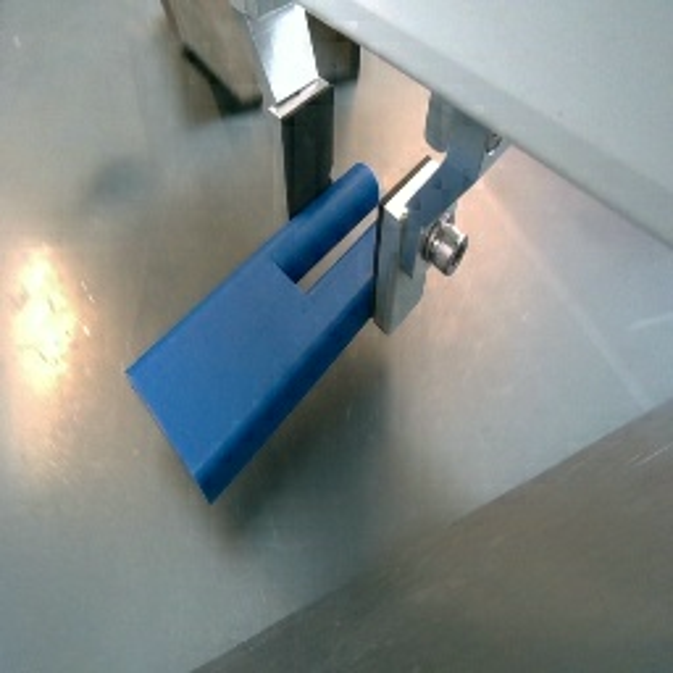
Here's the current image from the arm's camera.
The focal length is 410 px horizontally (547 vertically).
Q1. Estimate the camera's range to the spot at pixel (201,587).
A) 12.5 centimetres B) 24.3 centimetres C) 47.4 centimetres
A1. A) 12.5 centimetres

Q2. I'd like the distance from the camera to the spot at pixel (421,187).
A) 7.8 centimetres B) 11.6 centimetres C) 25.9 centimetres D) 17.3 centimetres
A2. B) 11.6 centimetres

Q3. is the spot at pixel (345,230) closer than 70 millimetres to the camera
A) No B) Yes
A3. A) No

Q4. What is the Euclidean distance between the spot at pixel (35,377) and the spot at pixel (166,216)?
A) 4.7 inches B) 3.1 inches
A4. B) 3.1 inches

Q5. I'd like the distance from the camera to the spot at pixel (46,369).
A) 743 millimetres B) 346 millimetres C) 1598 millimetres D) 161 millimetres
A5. D) 161 millimetres

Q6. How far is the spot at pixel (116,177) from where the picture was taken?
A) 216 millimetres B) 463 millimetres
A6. A) 216 millimetres

